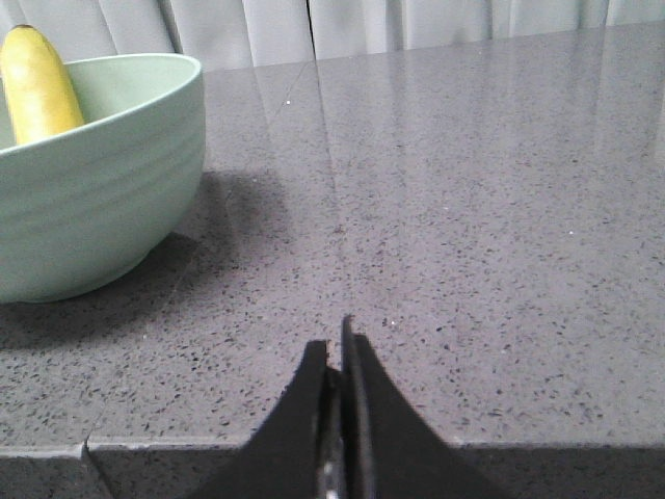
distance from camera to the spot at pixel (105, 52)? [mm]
745
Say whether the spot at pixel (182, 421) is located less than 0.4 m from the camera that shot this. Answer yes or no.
Yes
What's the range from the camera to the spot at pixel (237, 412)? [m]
0.193
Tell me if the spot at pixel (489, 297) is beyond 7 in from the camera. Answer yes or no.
Yes
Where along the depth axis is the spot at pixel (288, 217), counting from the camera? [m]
0.323
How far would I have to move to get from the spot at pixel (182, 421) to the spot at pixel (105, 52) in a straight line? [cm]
70.0
